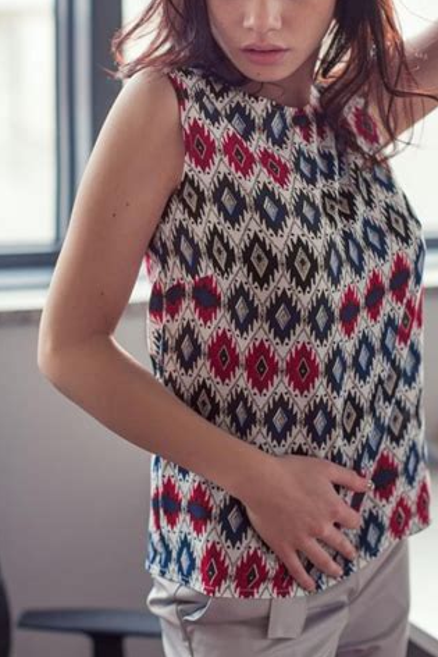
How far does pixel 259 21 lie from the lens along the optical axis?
1.01 metres

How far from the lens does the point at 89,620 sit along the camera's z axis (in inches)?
55.2

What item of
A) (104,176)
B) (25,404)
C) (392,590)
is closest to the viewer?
(104,176)

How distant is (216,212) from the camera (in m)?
1.02

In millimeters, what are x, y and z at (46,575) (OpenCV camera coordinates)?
(-246, 352, 1728)

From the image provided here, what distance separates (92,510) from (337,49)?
85 cm

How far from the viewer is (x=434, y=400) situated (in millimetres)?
1968

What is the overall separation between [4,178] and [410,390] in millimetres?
1054

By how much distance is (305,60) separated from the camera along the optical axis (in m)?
1.11

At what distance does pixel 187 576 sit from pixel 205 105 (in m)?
0.42

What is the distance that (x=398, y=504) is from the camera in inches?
45.7

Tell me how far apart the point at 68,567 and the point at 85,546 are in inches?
1.5

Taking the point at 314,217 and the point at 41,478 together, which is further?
the point at 41,478

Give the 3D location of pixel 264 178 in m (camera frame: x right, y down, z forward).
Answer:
(0.04, -0.13, 1.03)

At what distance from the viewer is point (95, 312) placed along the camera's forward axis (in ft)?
3.35

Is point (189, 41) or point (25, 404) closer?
point (189, 41)

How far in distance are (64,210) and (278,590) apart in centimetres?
98

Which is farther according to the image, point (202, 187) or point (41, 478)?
point (41, 478)

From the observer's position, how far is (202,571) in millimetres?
1059

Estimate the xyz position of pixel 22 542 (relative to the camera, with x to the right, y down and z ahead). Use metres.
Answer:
(-0.28, 0.30, 1.71)

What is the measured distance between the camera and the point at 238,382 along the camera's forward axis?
1.05 meters

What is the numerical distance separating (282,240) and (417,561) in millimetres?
659

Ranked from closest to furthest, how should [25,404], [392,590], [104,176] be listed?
[104,176] → [392,590] → [25,404]
